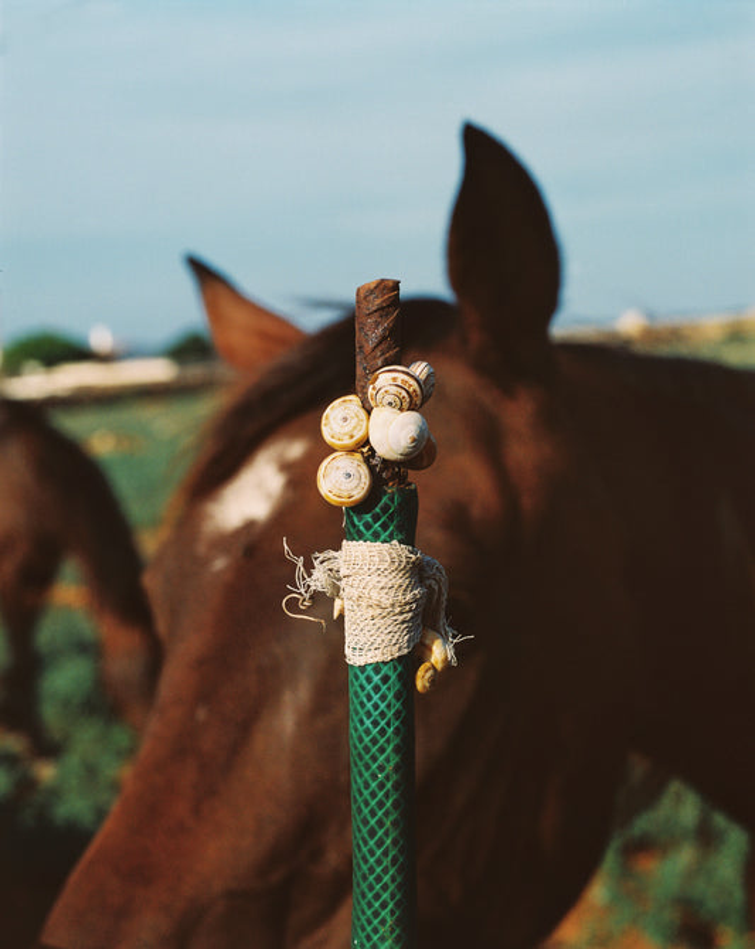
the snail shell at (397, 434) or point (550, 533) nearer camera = the snail shell at (397, 434)
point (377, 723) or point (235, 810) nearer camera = point (377, 723)
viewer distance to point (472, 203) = 57cm
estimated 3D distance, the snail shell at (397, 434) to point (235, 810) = 18cm
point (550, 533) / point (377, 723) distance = 18cm
